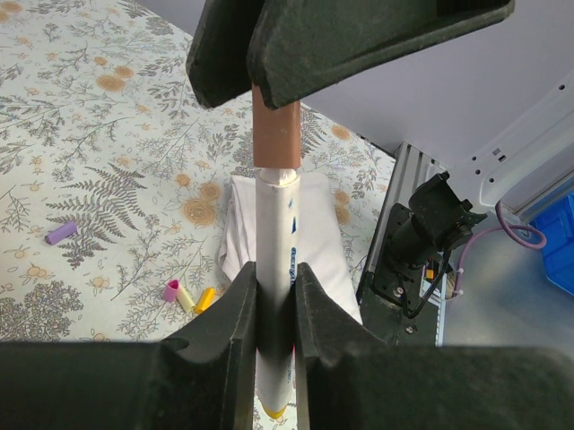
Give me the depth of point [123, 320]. approx. 383 millimetres
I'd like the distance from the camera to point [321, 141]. approx. 709 millimetres
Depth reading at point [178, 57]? approx. 697 millimetres
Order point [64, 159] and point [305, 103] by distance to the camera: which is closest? point [64, 159]
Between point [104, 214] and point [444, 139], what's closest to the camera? point [104, 214]
